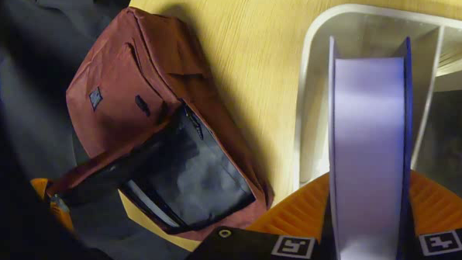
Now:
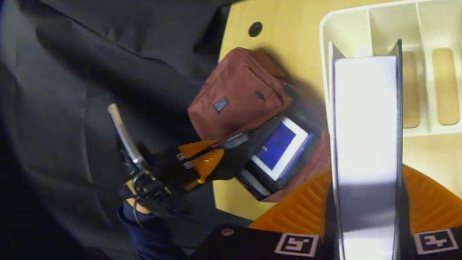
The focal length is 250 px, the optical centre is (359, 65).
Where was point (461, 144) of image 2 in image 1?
hidden
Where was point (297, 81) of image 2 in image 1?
[225, 87]
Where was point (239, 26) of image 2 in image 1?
out of view
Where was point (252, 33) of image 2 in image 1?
out of view
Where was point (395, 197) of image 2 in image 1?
on the gripper
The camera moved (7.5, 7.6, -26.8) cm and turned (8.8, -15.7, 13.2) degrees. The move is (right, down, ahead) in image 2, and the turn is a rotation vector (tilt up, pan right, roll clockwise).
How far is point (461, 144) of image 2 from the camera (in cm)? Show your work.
In image 1: hidden, so can't triangulate
Depth by eye ≈ 45.5 cm
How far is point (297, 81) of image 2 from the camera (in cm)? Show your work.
In image 1: (225, 87)
Lens distortion: too large to triangulate
Depth by eye ≈ 61.8 cm
